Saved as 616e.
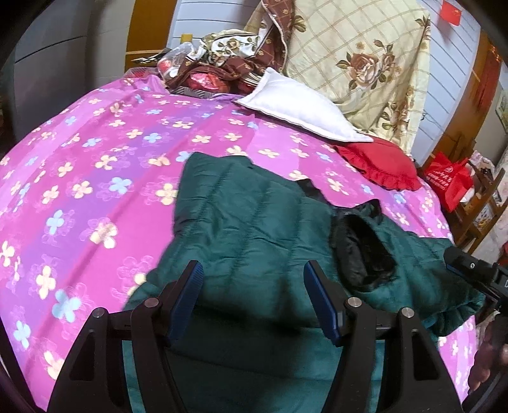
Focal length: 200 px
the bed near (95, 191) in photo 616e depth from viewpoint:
221 millimeters
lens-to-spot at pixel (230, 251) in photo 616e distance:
169 millimeters
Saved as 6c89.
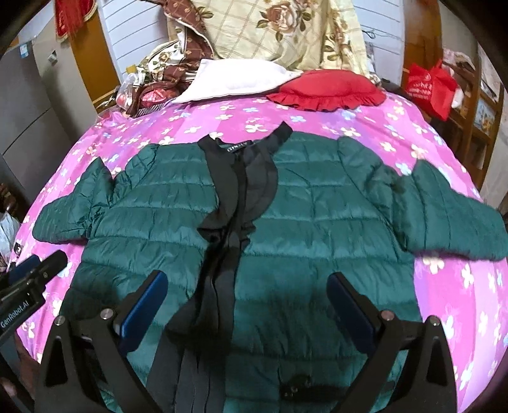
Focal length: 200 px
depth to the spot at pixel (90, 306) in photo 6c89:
167 millimeters
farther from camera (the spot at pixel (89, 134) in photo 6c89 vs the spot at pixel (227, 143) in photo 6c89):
the spot at pixel (89, 134) in photo 6c89
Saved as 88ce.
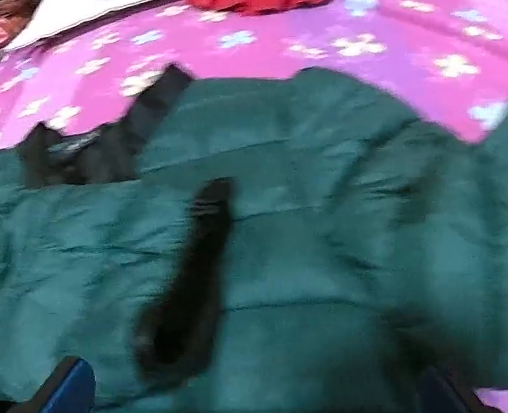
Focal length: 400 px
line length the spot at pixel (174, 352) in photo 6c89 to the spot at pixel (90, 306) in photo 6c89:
138 millimeters
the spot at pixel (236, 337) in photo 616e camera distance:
136 millimeters
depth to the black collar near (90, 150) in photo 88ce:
280 millimeters
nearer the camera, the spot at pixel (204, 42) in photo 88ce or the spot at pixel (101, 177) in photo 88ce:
the spot at pixel (101, 177) in photo 88ce
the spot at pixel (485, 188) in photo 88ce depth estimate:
150 millimeters
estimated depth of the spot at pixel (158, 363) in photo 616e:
42 millimeters
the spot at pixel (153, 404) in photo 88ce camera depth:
159 millimeters
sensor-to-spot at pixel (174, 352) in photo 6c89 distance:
131 millimeters
